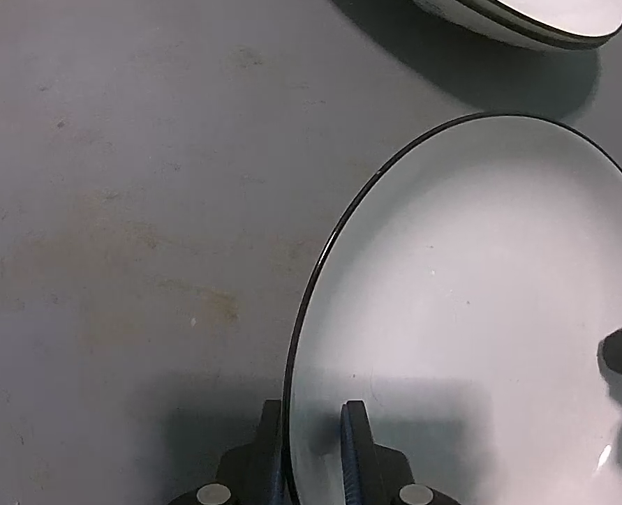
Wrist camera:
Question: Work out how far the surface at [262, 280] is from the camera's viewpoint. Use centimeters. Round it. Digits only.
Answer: 12

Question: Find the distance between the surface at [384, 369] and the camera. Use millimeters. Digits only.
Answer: 125

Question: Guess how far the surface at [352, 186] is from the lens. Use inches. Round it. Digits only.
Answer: 5

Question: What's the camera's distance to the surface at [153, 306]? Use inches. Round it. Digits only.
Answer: 4

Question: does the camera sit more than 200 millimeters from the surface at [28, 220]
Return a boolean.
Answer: False

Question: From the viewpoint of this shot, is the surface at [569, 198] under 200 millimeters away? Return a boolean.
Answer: True

